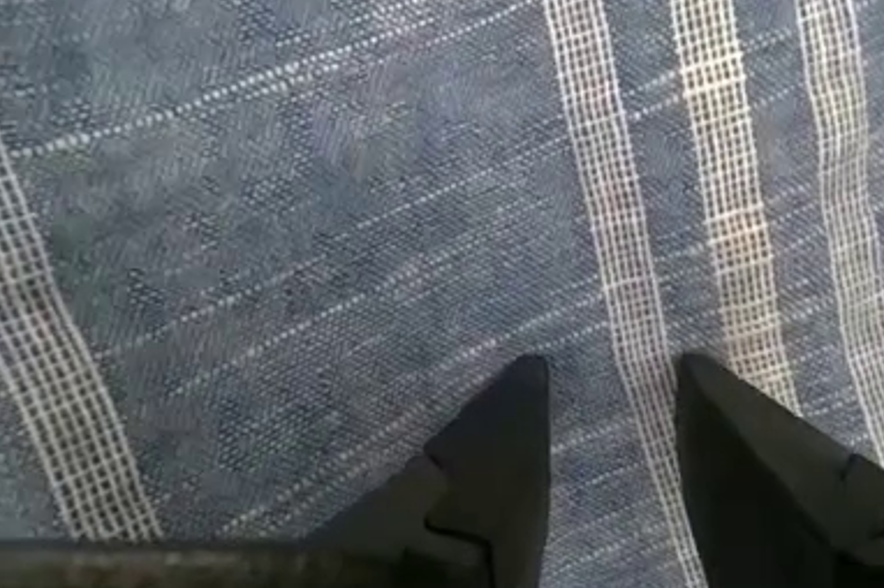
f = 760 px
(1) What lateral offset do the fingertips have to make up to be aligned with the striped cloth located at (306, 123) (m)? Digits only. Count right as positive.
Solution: -0.04
